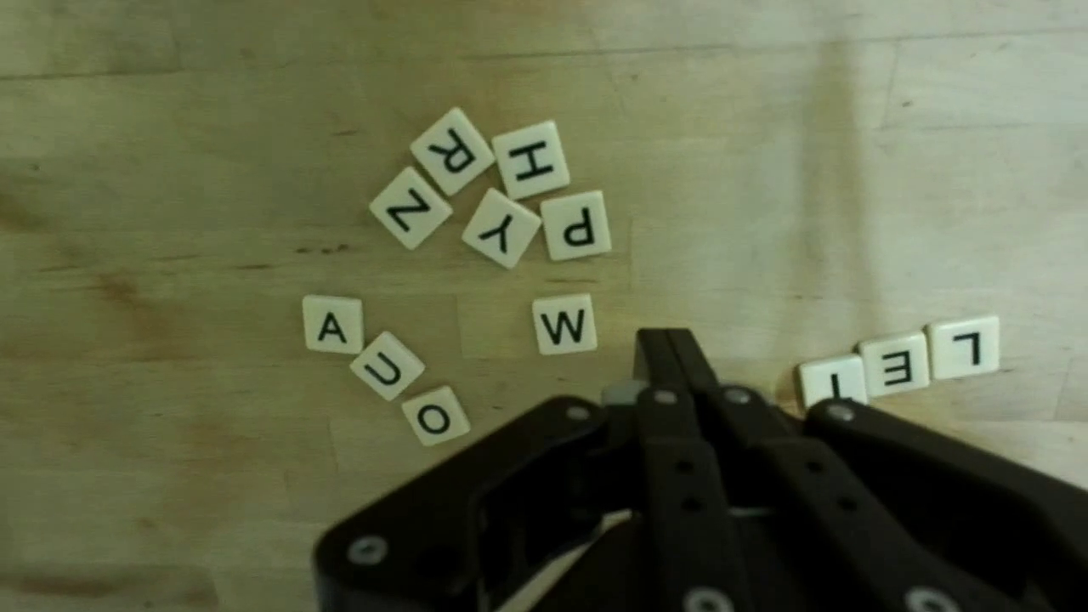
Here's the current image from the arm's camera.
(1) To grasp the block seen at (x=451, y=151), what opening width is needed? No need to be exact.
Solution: I'd say 2 centimeters.
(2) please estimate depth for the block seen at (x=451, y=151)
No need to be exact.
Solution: It's roughly 18 centimeters from the lens.
